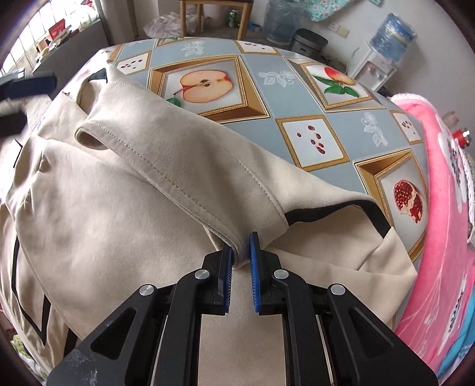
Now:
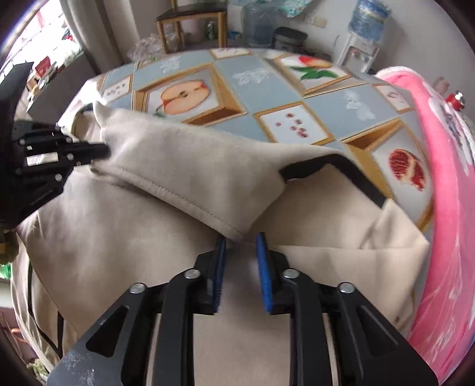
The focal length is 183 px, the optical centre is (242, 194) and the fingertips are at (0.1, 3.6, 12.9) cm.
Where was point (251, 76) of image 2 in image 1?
[276, 78]
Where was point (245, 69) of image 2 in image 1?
[270, 69]
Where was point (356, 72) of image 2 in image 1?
[376, 95]
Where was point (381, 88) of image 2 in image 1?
[397, 116]
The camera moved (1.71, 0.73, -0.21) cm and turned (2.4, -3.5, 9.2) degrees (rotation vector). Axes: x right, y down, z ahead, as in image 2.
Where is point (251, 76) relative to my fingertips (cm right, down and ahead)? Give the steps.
In image 1: (276, 78)
Lens distortion: too large to triangulate
Depth by eye ≈ 17.2 cm
Right of the camera ≈ 1.0 cm
Down from the camera ≈ -13.1 cm
From the fingertips = (right, down, depth) − fingertips = (1.0, -13.1, 17.2) − (0.1, 3.6, 12.9) = (0.9, -16.7, 4.3) cm
Between the fingers? no
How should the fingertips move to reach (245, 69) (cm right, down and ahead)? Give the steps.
In image 1: (270, 69)
Lens distortion: too large to triangulate
Depth by eye ≈ 17.9 cm
Right of the camera ≈ 0.3 cm
Down from the camera ≈ -14.7 cm
From the fingertips = (right, down, depth) − fingertips = (0.3, -14.7, 17.9) − (0.1, 3.6, 12.9) = (0.2, -18.3, 5.0) cm
Between the fingers? no
